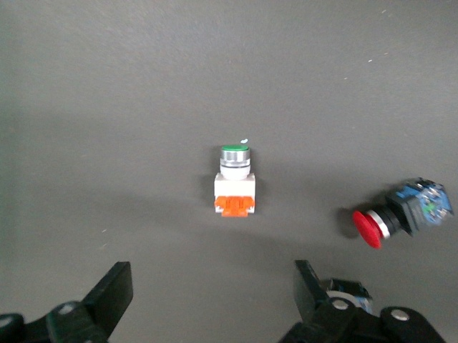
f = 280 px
- The red-capped switch at pixel (400, 219) is not as close as the white-bodied button at pixel (236, 184) to which side edge of the photo, left or right?
(A) right
(B) left
- (B) left
- From this camera angle, which side of the white-bodied button at pixel (236, 184) should you search to find the red-capped switch at pixel (400, 219): left or right?
(A) left
(B) right
- (B) right
